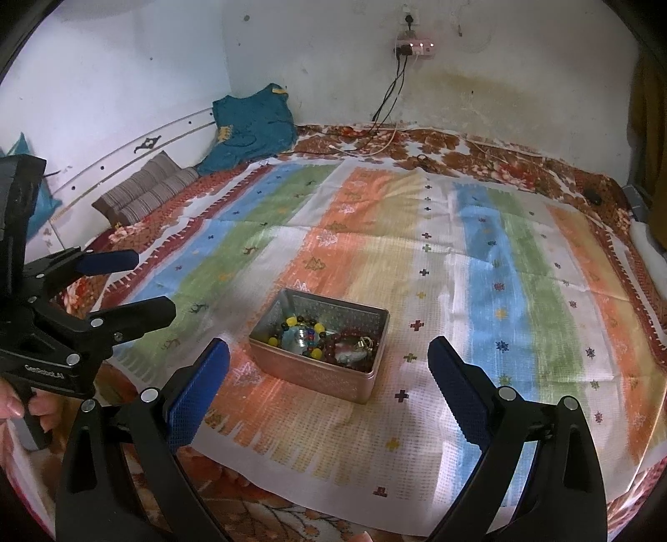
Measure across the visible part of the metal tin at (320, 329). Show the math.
Physical size ≈ 11.2 cm
Edges: (304, 387), (329, 298)
Apparent size = √((329 - 304)² + (387 - 298)²) = 92 px
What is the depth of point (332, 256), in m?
0.47
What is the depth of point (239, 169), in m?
0.87
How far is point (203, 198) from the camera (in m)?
0.72
